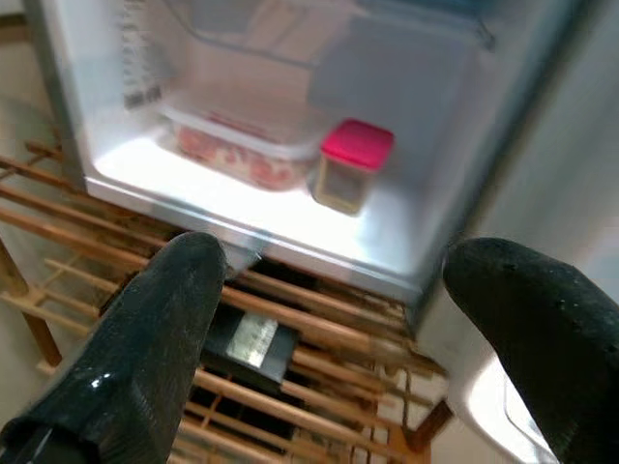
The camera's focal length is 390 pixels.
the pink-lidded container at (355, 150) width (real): 2.2 inches
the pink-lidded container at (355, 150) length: 4.0 inches
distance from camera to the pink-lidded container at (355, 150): 15.1 inches
